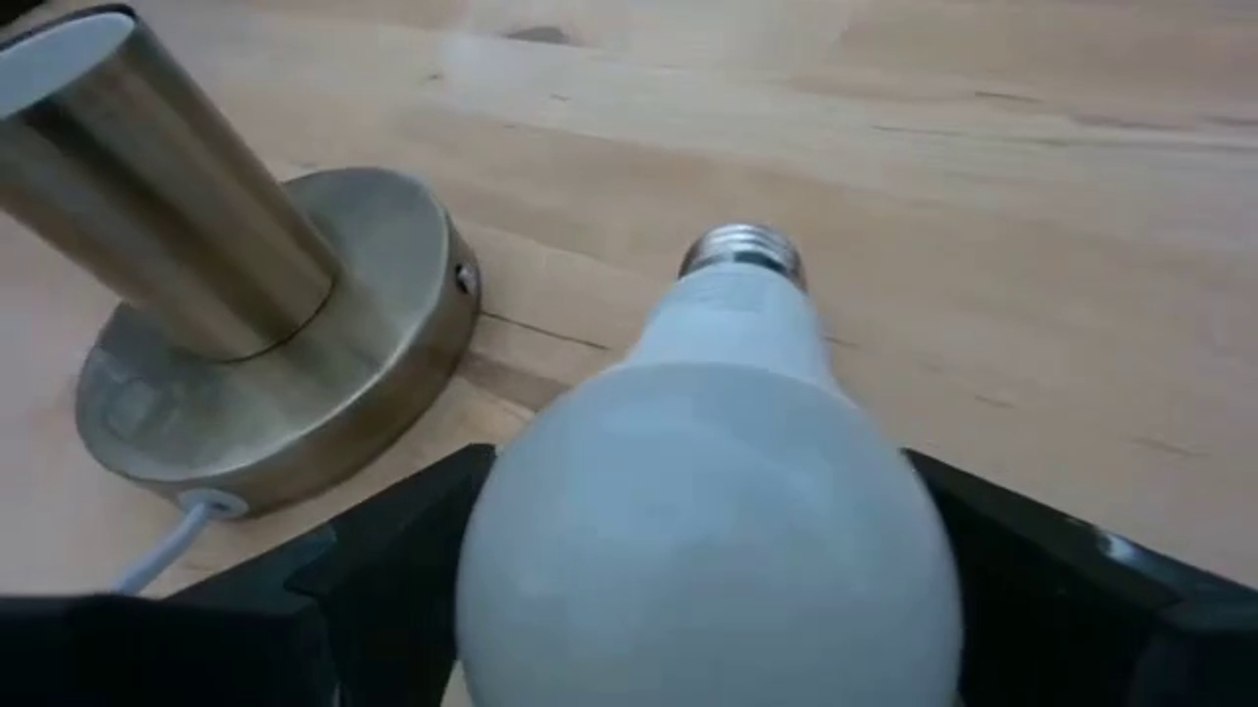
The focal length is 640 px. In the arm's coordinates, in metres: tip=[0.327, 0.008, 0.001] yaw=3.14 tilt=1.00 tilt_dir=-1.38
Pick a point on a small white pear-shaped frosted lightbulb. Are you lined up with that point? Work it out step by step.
Small white pear-shaped frosted lightbulb: at (704, 568)
Going straight down, the gripper lands at: (695, 465)
Error right in the picture ≈ 0.008 m
Error up in the picture ≈ -0.030 m
Picture right, in the arm's axes = (cos(yaw), sin(yaw)) = (cos(3.14), sin(3.14)) = (-1.000, 0.002)
Picture up, in the arm's axes = (-sin(yaw), cos(yaw)) = (-0.002, -1.000)
Move = error right · picture right + error up · picture up = 0.008 · (-1.000, 0.002) + (-0.030) · (-0.002, -1.000) = (-0.008, 0.030) m
New position = tip + move = (0.327, 0.008) + (-0.008, 0.030) = (0.319, 0.038) m
Length of the move = √((-0.008)² + 0.030²) = 0.031 m
Lined up (within 0.02 m)? 0.031 ≥ 0.02, so no
